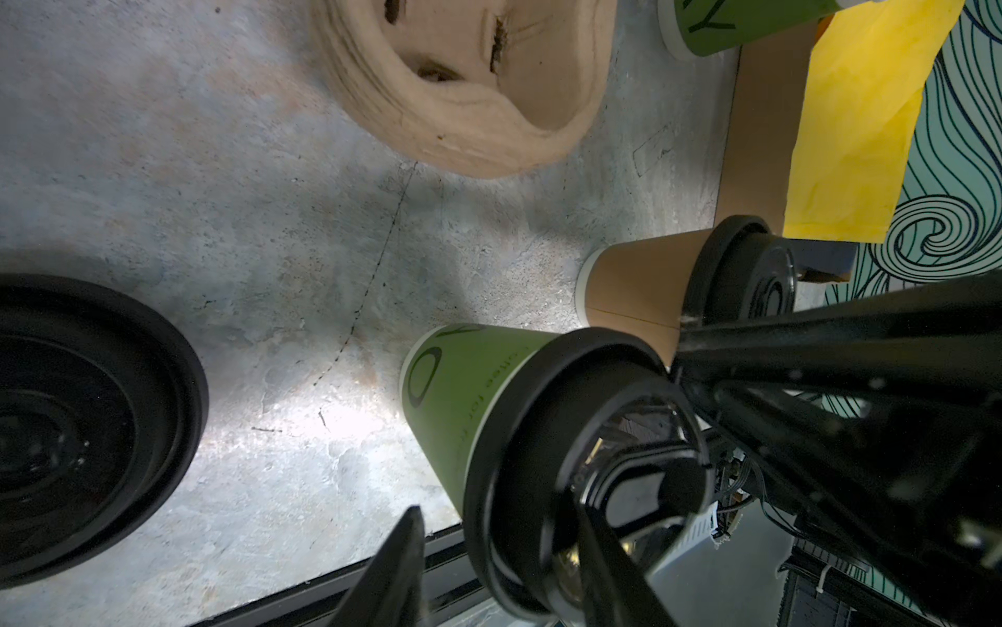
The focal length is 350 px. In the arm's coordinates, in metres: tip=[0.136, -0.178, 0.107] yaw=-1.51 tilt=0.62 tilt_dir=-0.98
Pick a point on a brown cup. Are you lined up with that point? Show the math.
Brown cup: pixel (635, 288)
Going straight down, the gripper lands at: (490, 526)
Gap right in the image: about 0.130 m
Gap up in the image: about 0.050 m
Image right, in the arm's axes = (cos(yaw), sin(yaw)) = (cos(-1.51), sin(-1.51)) = (0.061, -0.998)
Image up, in the arm's axes = (-sin(yaw), cos(yaw)) = (0.998, 0.061)
Move = gap right * image right + gap up * image up = 0.130 * (0.061, -0.998) + 0.050 * (0.998, 0.061) = (0.058, -0.127) m
Goal = tip + move = (0.136, -0.178) + (0.058, -0.127) = (0.194, -0.305) m
Distance to move = sqrt(0.058^2 + (-0.127)^2) = 0.140 m
Lined up (within 0.02 m)? 0.140 >= 0.02, so no
